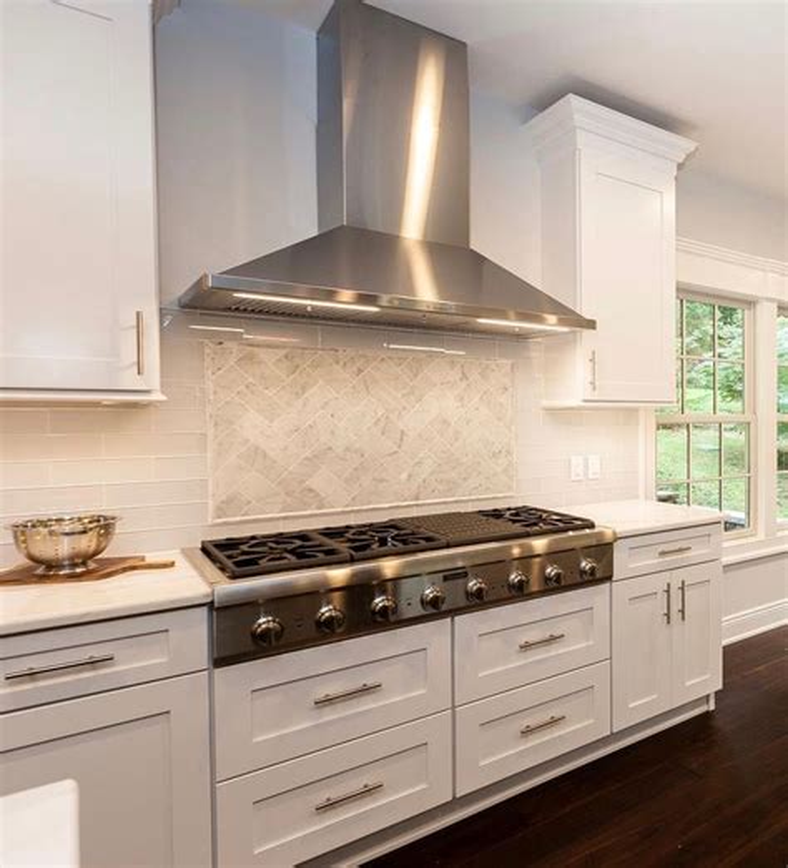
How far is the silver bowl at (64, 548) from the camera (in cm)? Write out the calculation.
Endpoints: (11, 534), (116, 527)
Actual size ≈ 29.6 cm
Size in the image = √((116 − 11)² + (534 − 527)²) = 105 px
Focal length ≈ 560 px
Depth = focal length × actual size / size in the image = 560 × 29.6 / 105 = 157.9 cm
